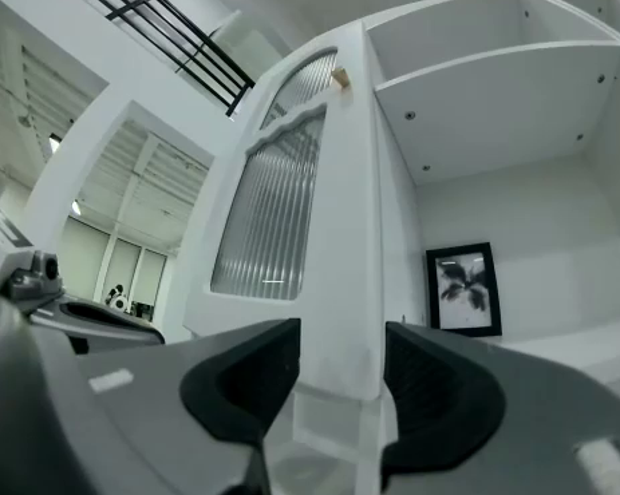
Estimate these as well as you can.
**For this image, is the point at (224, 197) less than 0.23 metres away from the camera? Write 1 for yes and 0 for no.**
0

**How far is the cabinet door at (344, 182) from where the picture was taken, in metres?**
Roughly 0.158 metres

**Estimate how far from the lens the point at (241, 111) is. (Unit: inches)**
Roughly 64.2 inches

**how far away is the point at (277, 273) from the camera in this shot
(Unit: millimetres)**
Roughly 194 millimetres

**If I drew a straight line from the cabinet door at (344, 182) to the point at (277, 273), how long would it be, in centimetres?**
Roughly 10.4 centimetres

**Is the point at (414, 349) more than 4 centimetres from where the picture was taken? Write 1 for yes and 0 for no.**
1

